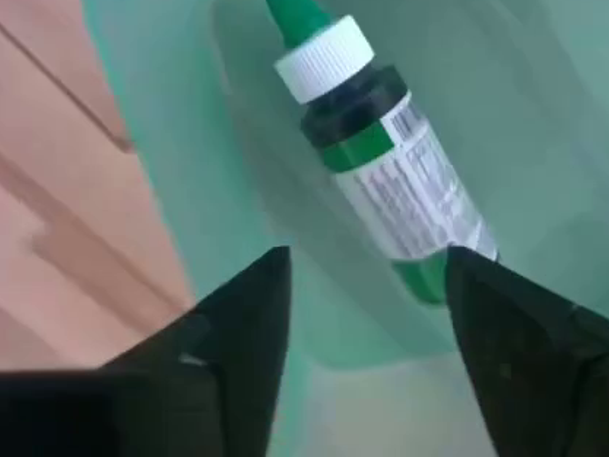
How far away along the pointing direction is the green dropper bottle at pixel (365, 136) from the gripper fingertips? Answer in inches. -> About 1.0 in.
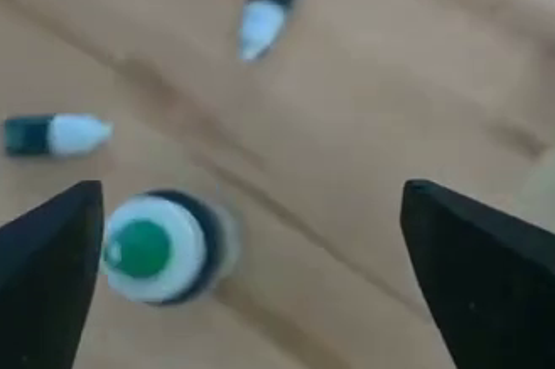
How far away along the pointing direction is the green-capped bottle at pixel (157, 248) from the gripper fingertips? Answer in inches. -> About 0.9 in.
